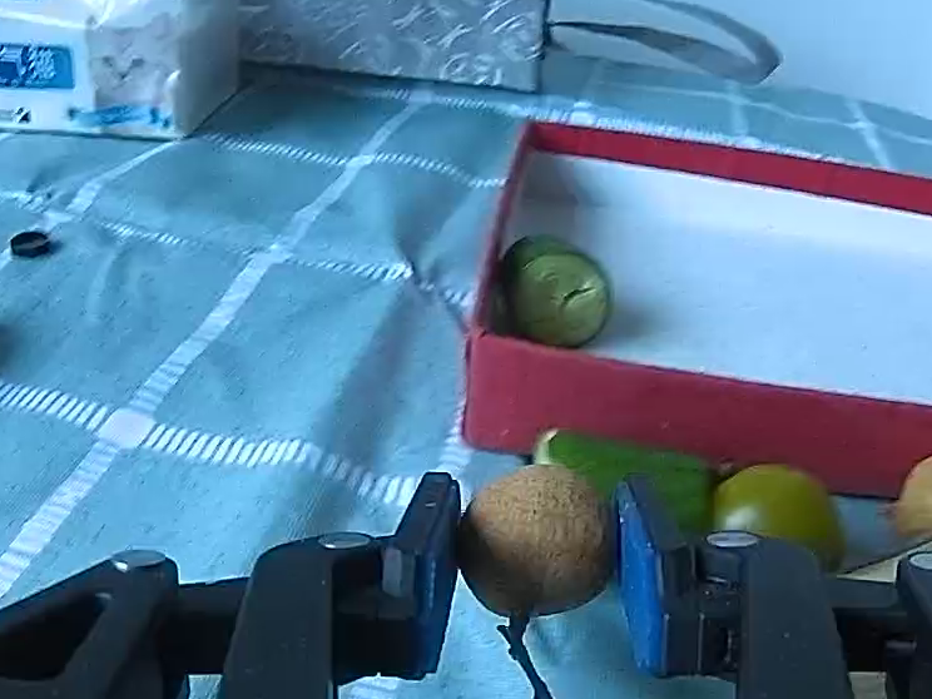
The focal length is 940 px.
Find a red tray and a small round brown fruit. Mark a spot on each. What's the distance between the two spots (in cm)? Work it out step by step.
Red tray: at (898, 435), depth ≈ 22.9 cm
Small round brown fruit: at (538, 541), depth ≈ 12.8 cm
Gap in the image plane ≈ 9.4 cm
Depth gap = 22.9 − 12.8 = 10.1 cm
Total distance = √(gap in the image plane² + depth gap²) = √(9.4² + 10.1²) = 13.8 cm
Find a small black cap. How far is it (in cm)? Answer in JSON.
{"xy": [30, 243], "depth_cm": 30.7}
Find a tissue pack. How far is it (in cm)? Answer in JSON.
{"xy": [90, 53], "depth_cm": 38.8}
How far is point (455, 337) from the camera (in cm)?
29.3
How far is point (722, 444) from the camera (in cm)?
23.4
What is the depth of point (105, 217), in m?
0.34
